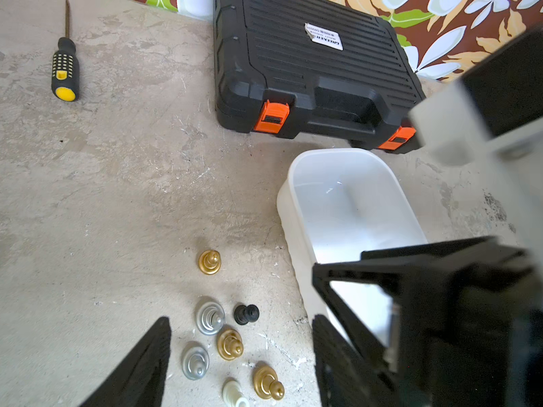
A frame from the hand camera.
Along the approach axis, how far is the white storage box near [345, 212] ahead of the jaws?
(A) 16.4 centimeters
(B) 32.8 centimeters
(C) 23.2 centimeters
(D) 46.4 centimeters
-> (C)
How far apart sideways are the gripper tips and the gold pawn near [209, 262], and in what direction?
(A) 3.8 centimeters right
(B) 3.8 centimeters left
-> (B)
How far is the white storage box laterally from where the fingertips are?
(A) 15.0 centimeters right
(B) 15.0 centimeters left
-> (A)
